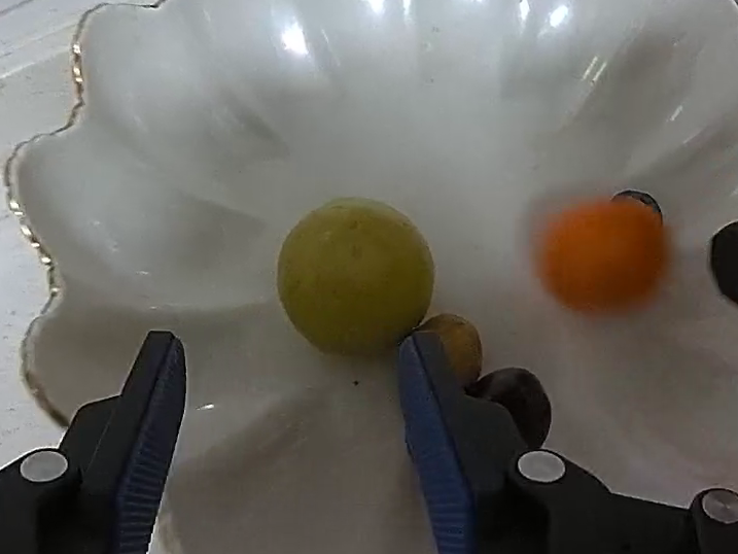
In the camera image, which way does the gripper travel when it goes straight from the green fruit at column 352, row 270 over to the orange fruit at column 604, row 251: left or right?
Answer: right
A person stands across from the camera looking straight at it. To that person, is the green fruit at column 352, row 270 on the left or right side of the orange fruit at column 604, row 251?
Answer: right
